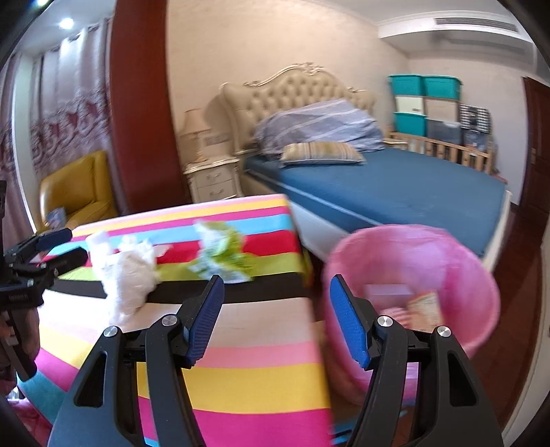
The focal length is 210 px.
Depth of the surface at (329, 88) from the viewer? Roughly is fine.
The depth of the surface at (329, 88) is 2.06 meters.
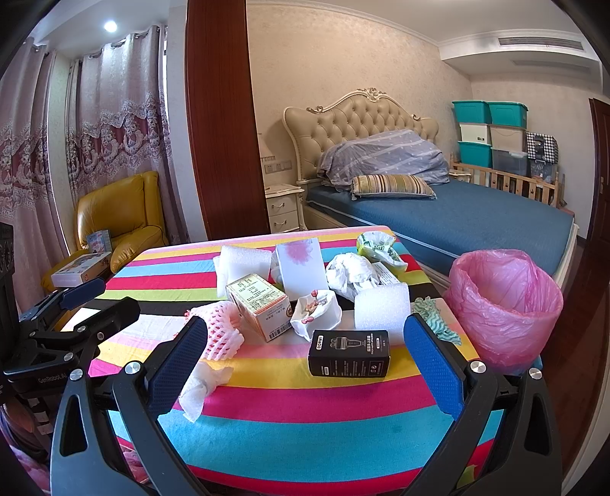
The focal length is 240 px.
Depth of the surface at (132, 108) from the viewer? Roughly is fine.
The depth of the surface at (132, 108) is 1.28 meters.
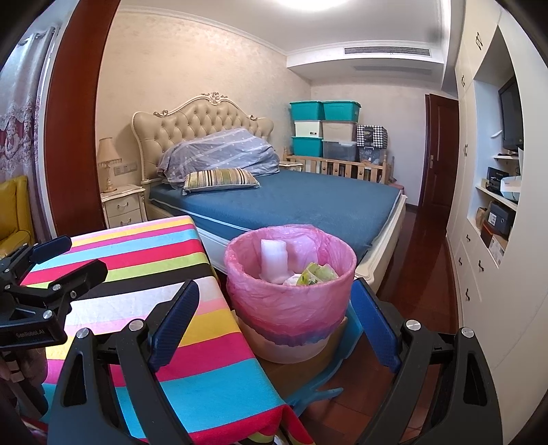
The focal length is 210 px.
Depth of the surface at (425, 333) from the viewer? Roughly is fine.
The depth of the surface at (425, 333) is 0.06 meters.
